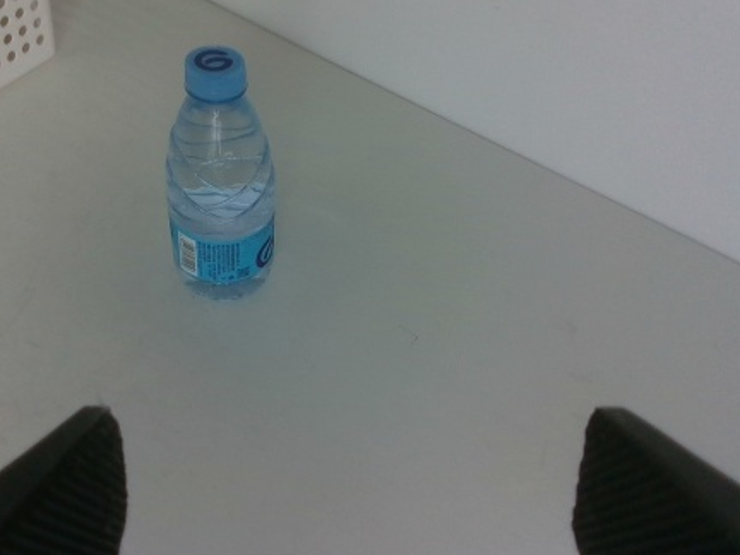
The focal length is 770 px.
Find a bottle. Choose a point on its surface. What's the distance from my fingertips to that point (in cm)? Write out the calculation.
Where the fingertips would meet: at (357, 456), depth ≈ 11.9 cm
Bottle: at (221, 184), depth ≈ 42.7 cm
Forward = object depth - fingertip depth = 42.7 - 11.9 = 30.8 cm
Right of the fingertips ≈ -5.8 cm
Down from the fingertips ≈ -6.8 cm
Total distance = sqrt(forward^2 + right^2 + down^2) = sqrt(30.8^2 + (-5.8)^2 + (-6.8)^2) = 32.1 cm
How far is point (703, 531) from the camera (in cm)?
8.4
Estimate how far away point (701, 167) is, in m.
0.542
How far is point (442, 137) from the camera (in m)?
0.649
